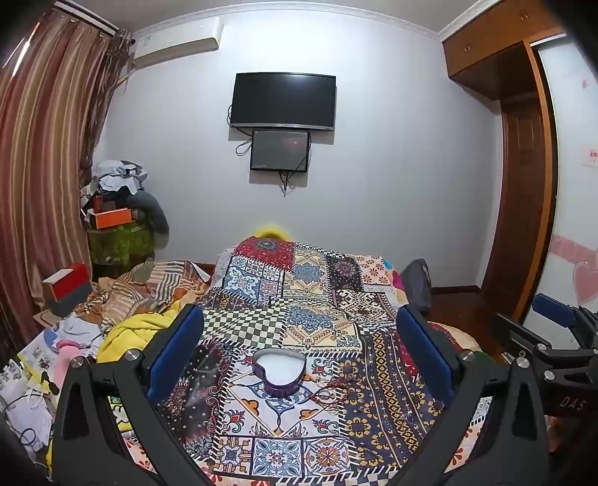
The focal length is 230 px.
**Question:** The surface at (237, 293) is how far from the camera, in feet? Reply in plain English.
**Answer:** Its depth is about 2.3 feet.

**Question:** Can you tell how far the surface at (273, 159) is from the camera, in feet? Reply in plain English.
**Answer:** It's about 4.9 feet away.

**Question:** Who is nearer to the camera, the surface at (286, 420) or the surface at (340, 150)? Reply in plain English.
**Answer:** Closer: the surface at (286, 420)

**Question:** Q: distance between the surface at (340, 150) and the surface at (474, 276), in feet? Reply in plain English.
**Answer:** They're about 6.1 feet apart.

